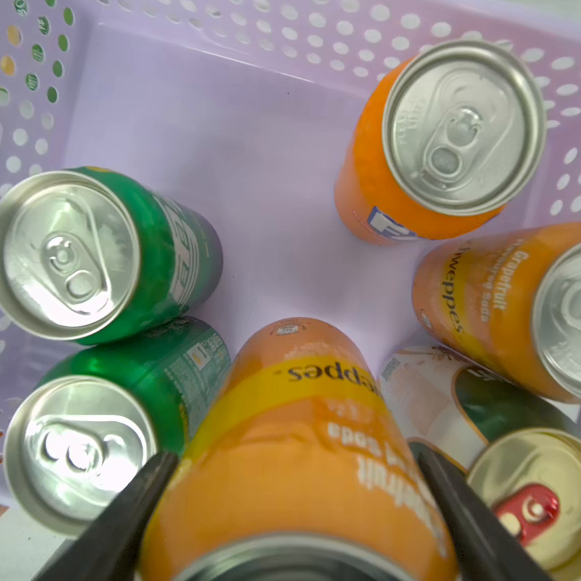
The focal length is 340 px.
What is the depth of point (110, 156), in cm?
22.8
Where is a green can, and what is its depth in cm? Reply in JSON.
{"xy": [104, 259], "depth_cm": 11.7}
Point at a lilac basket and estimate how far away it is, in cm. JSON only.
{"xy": [199, 80], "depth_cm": 22.4}
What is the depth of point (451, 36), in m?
0.163
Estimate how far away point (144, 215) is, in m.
0.123
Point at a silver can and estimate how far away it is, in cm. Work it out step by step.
Location: (80, 440)
Edges: (18, 503), (124, 390)
Apparent span = sqrt((124 - 18)^2 + (503 - 390)^2) = 155 px
Actual span ≈ 5.4 cm
Depth = focal length * actual span / apparent span = 340 * 5.4 / 155 = 11.8 cm
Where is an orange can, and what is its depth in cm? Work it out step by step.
Location: (445, 153)
Edges: (360, 117), (530, 179)
Apparent span = sqrt((530 - 360)^2 + (179 - 117)^2) = 181 px
Actual span ≈ 6.0 cm
Depth = focal length * actual span / apparent span = 340 * 6.0 / 181 = 11.3 cm
